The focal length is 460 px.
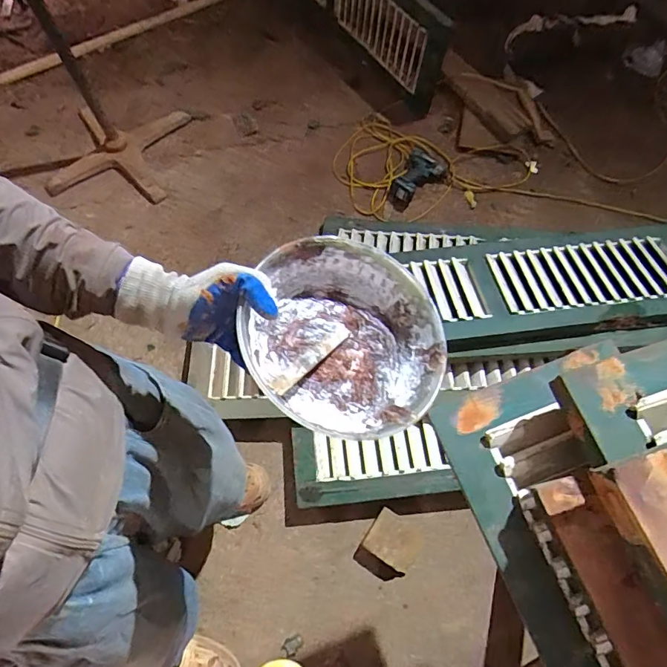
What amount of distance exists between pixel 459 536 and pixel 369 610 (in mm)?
293

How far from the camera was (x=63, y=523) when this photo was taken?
350 millimetres

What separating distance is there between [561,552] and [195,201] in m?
1.426

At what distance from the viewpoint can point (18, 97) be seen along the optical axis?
5.598 feet

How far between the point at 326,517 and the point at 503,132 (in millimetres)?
1523

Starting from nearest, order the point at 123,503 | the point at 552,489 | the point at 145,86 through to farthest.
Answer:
1. the point at 123,503
2. the point at 552,489
3. the point at 145,86

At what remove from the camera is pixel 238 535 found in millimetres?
1176

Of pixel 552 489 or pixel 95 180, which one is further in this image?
pixel 95 180

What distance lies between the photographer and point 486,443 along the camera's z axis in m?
0.593

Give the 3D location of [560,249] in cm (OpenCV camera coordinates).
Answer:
(67.5, -25.1, 135.8)

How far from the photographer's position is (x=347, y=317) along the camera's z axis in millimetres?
517

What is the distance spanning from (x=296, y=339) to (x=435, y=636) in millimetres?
986

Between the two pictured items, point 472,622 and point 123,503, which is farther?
point 472,622

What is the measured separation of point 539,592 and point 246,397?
2.748ft

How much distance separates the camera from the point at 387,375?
0.498m

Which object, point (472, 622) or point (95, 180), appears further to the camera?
point (95, 180)

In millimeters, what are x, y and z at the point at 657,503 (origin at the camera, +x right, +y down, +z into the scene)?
(303, 159, 427)

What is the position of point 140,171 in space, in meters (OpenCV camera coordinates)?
(-0.638, -0.535, 1.508)

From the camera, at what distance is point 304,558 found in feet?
3.828

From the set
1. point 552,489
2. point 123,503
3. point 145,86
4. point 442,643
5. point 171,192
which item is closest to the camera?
point 123,503

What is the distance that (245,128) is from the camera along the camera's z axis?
1600 millimetres

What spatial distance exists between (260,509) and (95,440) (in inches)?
34.38

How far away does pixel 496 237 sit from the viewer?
142.5 centimetres
